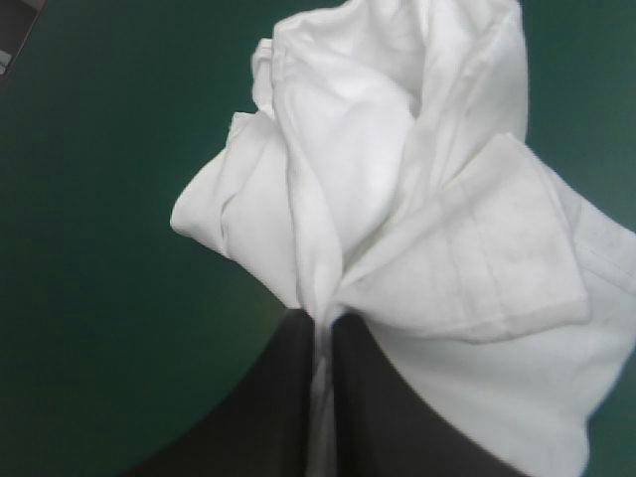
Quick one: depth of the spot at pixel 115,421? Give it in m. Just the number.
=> 0.378
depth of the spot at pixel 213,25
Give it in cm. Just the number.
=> 44.7
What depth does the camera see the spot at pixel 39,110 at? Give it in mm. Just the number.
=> 539
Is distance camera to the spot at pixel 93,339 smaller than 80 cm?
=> Yes.
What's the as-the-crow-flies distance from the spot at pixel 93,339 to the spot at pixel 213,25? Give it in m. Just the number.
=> 0.293
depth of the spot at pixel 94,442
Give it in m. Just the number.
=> 0.383
